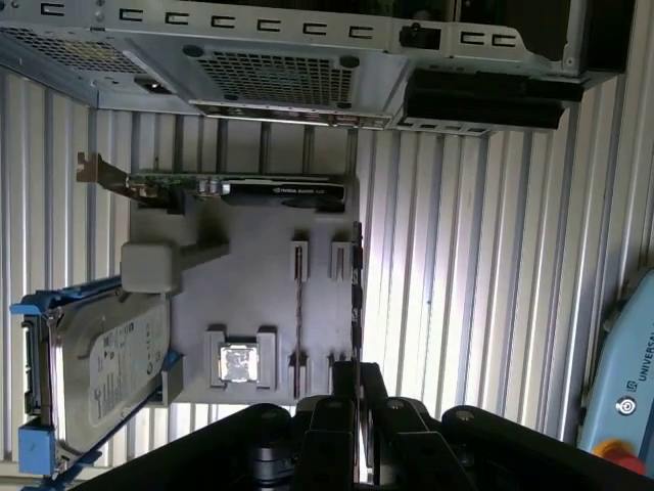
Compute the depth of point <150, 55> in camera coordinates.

I'd say 22.4 centimetres.

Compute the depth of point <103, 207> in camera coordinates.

I'd say 36.7 centimetres.

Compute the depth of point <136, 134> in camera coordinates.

I'd say 36.0 centimetres.

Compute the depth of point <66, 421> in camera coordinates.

I'd say 23.4 centimetres.

